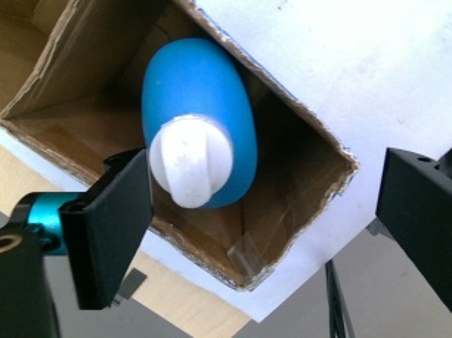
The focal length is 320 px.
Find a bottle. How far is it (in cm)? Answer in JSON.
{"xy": [197, 117], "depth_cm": 12.3}
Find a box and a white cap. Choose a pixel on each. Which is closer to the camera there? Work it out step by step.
Box: at (58, 81), depth ≈ 16.9 cm
White cap: at (191, 154), depth ≈ 11.5 cm
Comparison: 11.5 < 16.9
Closer to the camera: white cap
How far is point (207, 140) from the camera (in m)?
0.118
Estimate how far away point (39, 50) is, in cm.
24.1
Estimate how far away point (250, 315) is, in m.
0.397
